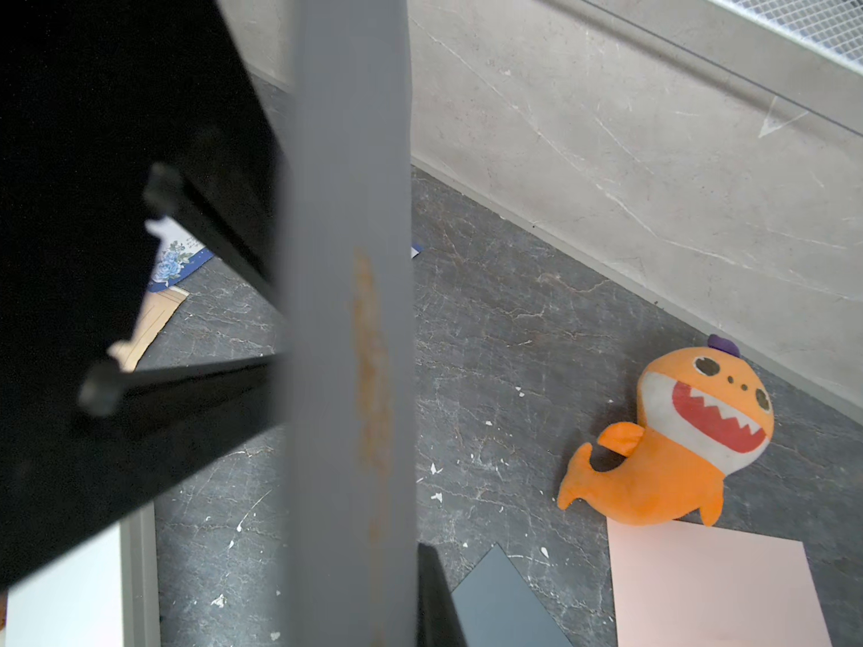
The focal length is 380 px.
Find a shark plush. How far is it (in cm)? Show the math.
Location: (682, 445)
Opposite edges: (617, 521), (748, 364)
Size in the image = √((748 − 617)² + (521 − 364)²) = 204 px
Actual size ≈ 19.6 cm
Distance from the camera = focal length × actual size ÷ size in the image = 380 × 19.6 ÷ 204 = 36.5 cm
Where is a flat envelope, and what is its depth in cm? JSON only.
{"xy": [718, 599], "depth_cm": 36.7}
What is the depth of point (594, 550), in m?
0.368
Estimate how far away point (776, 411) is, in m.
0.470
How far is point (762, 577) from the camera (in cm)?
38.3
